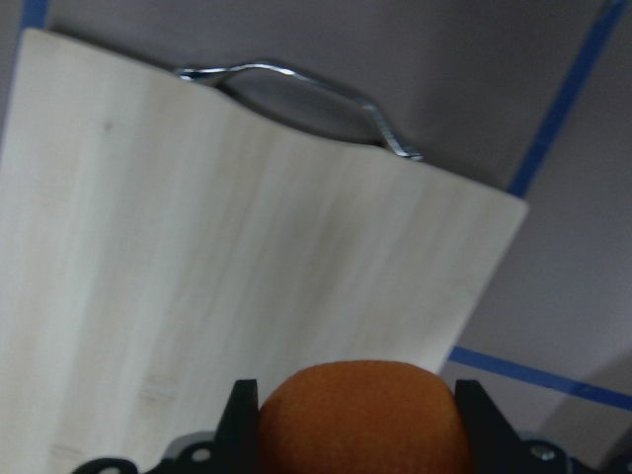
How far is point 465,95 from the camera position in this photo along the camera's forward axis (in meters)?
0.231

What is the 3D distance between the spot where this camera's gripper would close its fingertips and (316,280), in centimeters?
9.7

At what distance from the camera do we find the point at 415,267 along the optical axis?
0.251m

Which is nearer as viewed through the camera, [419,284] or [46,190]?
[46,190]

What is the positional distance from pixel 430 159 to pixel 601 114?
0.092m

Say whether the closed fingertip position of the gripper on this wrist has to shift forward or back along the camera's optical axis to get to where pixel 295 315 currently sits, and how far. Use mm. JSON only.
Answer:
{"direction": "forward", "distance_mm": 95}

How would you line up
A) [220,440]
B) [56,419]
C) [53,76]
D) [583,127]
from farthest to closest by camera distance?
1. [56,419]
2. [583,127]
3. [53,76]
4. [220,440]

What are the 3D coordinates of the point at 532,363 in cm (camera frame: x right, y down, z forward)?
(13.3, 7.8, 28.5)

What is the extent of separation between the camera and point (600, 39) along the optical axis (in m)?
0.226

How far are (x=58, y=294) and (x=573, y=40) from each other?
292mm

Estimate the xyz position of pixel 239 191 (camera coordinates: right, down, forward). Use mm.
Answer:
(-40, -24, 231)

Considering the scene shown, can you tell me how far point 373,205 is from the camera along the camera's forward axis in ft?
0.783

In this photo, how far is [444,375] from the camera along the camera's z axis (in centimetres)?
28.3

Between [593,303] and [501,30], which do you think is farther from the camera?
[593,303]

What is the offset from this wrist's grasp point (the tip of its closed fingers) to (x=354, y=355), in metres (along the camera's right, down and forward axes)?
(0.008, 0.011, 0.106)

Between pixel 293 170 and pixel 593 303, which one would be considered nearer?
pixel 293 170

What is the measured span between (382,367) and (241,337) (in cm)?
12.1

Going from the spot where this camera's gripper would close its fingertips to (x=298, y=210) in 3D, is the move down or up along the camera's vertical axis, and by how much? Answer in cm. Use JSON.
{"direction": "up", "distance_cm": 7.2}

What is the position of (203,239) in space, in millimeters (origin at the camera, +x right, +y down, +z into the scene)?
(-59, 0, 237)

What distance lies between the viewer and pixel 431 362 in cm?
27.1

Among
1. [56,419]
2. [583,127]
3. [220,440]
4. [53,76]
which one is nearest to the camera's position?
[220,440]

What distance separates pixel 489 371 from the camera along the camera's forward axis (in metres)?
0.285

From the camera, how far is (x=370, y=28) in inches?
8.58

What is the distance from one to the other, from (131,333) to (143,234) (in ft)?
0.189

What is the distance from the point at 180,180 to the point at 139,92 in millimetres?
44

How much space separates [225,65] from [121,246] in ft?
0.343

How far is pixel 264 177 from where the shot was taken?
0.230 metres
